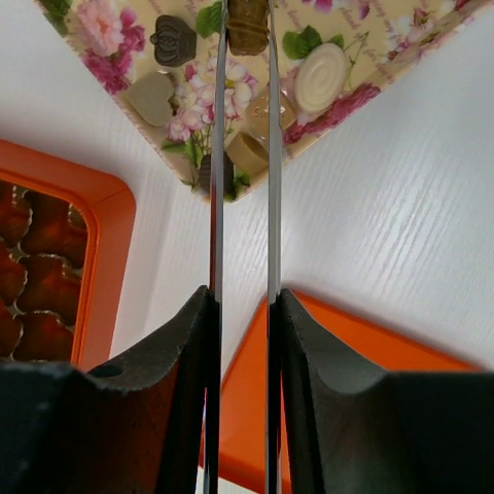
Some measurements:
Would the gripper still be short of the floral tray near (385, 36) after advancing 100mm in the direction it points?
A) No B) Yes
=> B
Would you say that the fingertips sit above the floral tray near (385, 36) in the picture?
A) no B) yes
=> A
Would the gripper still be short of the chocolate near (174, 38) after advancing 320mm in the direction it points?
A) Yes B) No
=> B
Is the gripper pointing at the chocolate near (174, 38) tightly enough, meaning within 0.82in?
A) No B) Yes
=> A
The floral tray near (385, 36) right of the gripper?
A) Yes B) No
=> A
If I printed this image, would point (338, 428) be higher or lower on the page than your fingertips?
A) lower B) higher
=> A
